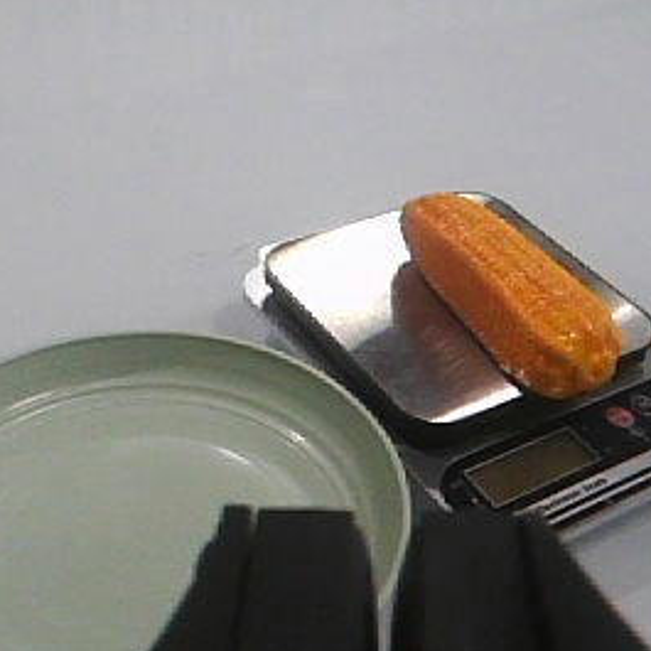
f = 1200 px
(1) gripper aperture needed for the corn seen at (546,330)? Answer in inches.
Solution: 1.8 inches wide.
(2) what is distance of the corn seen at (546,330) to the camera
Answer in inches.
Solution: Close to 18.1 inches.
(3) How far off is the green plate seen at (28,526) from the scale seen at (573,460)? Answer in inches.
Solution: Approximately 8.2 inches.
